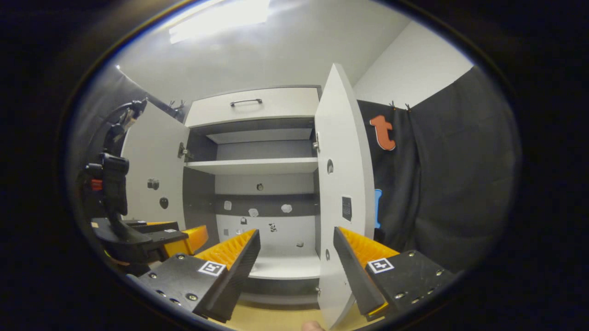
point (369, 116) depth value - 838 mm
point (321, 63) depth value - 1397 mm
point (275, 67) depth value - 1449 mm
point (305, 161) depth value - 420 mm
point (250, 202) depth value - 673 mm
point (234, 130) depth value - 498 mm
